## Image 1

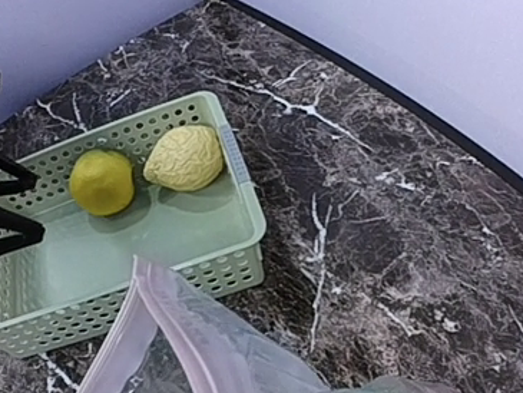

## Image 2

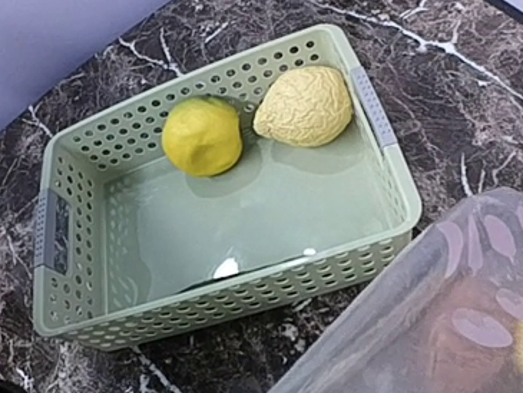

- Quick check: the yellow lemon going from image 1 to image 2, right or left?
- Right.
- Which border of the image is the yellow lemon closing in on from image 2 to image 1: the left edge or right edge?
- Left edge.
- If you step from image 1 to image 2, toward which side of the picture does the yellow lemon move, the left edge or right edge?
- Right edge.
